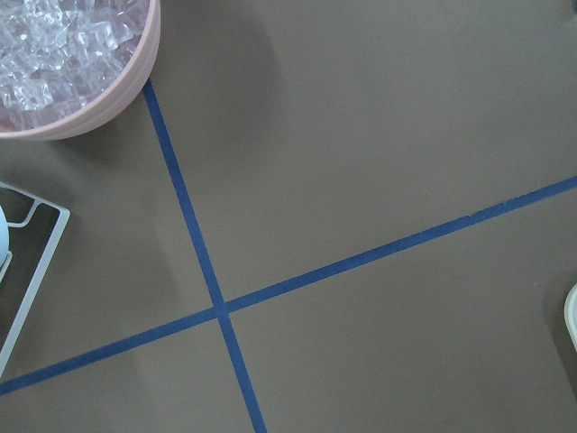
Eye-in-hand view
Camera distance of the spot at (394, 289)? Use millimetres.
368 millimetres
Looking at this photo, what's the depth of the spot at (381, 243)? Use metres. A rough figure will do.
0.37 metres
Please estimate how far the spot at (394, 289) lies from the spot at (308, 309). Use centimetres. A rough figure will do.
8 centimetres
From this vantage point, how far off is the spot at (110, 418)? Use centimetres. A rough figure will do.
36 centimetres
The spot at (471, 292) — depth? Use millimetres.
369 millimetres
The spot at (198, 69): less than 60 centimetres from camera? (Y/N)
Y
